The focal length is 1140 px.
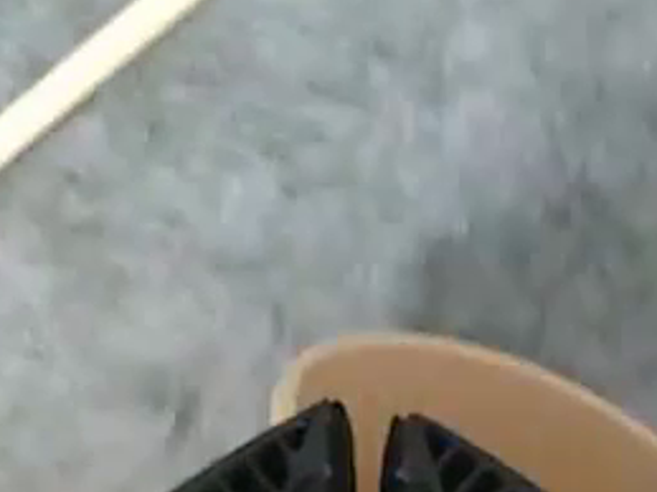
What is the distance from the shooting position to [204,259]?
17.2 centimetres

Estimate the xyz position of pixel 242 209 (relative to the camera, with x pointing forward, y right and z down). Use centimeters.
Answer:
(17.0, -1.3, -0.5)

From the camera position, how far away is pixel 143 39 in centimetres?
16.4

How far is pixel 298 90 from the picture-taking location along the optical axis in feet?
0.547

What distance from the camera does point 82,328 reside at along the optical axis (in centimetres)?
17.4

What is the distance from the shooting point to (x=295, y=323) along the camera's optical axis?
0.174m

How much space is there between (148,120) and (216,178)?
0.041ft

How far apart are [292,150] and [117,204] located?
26 mm

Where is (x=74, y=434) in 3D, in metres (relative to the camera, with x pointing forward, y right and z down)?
(0.177, -0.038, 0.029)

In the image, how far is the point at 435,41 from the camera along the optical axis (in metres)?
0.166

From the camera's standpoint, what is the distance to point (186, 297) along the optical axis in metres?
0.173

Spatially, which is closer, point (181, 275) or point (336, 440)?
point (336, 440)

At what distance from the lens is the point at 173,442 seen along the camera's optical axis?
178 mm

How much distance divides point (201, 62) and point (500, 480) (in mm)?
79

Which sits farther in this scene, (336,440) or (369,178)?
(369,178)

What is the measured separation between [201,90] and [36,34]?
23 mm

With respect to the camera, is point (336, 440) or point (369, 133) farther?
point (369, 133)

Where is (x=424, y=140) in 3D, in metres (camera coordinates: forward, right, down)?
(0.169, 0.014, -0.016)

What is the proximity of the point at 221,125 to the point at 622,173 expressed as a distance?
60 millimetres

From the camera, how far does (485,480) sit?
0.119 meters
